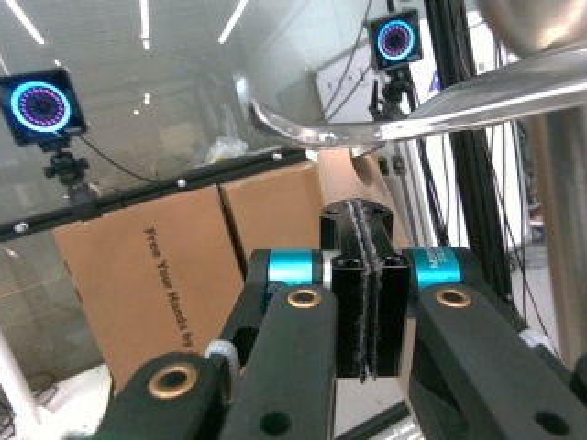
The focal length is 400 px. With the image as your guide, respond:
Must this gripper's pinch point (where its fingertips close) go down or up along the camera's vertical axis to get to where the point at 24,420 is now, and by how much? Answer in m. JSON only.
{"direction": "down", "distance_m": 0.882}

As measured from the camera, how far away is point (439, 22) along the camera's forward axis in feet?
3.759

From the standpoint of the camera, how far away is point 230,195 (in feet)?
5.794

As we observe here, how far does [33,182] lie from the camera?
2352 millimetres

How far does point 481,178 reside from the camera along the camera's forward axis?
47.83 inches

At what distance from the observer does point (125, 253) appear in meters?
1.618

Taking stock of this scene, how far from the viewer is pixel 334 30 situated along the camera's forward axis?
2759mm

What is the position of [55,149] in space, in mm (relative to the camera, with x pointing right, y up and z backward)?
(-481, 143, -826)

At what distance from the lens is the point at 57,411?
1926mm

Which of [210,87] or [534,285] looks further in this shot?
[210,87]

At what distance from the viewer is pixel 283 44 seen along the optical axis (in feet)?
8.738

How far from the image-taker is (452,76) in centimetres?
117.0

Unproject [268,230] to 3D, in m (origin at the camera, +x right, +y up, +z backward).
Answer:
(-0.110, -0.045, -1.818)

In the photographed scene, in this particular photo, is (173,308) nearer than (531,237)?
Yes

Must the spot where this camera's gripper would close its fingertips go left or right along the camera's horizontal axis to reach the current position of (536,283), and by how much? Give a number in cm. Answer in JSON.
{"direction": "right", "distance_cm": 125.6}

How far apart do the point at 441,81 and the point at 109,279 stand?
4.634 feet

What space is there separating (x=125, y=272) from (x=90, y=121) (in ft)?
3.867

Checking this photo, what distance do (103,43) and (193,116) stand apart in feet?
2.059

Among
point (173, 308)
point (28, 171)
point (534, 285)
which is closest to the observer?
point (173, 308)

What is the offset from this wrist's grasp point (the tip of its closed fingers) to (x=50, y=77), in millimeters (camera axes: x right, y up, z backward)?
(-477, 278, -665)

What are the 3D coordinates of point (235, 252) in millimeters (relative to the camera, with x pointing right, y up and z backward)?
(-260, -145, -1826)

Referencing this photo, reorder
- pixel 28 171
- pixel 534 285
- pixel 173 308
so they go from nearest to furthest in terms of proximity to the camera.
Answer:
pixel 173 308 < pixel 534 285 < pixel 28 171

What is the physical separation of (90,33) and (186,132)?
740mm

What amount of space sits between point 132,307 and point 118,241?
0.278 metres

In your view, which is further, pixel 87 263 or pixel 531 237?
pixel 531 237

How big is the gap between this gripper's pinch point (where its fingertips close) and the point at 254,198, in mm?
1698

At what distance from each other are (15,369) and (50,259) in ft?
2.542
